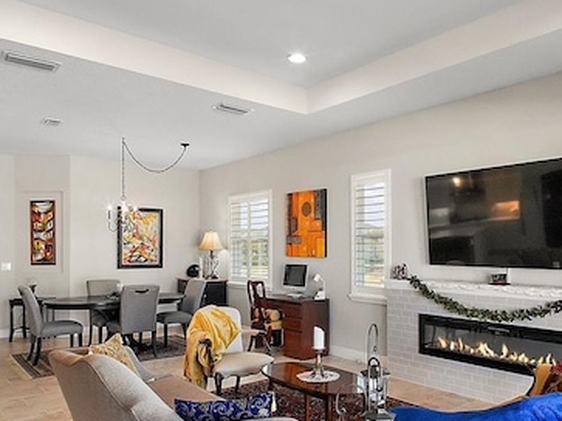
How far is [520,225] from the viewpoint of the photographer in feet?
13.6

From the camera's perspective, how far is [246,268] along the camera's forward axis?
8384mm

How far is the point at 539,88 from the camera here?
13.7 ft

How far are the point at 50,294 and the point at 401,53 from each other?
23.2ft

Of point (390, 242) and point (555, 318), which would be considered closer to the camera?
point (555, 318)

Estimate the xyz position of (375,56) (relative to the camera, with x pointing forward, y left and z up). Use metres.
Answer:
(4.58, -0.88, 1.41)

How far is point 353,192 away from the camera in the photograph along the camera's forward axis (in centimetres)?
613

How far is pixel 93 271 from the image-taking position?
8925mm

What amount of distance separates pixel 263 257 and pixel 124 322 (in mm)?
2293

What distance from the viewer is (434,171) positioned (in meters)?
5.09

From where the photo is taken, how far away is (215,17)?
3.97 metres

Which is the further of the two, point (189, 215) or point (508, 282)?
point (189, 215)

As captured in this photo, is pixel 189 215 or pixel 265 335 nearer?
pixel 265 335

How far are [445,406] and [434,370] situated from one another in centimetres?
57

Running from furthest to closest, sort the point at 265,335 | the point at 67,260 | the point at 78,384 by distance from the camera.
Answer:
1. the point at 67,260
2. the point at 265,335
3. the point at 78,384

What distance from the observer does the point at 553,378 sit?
2.46m

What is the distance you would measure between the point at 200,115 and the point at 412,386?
12.0 feet

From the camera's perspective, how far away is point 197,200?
32.7 feet

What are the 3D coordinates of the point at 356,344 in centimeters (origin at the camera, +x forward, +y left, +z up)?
(605, -95, -165)

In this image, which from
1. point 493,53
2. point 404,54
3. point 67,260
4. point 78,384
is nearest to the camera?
point 78,384

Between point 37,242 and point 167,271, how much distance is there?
2.10 meters

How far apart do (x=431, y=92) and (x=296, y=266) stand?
3.28m

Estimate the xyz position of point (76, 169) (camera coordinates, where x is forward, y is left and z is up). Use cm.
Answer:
(880, 327, 66)
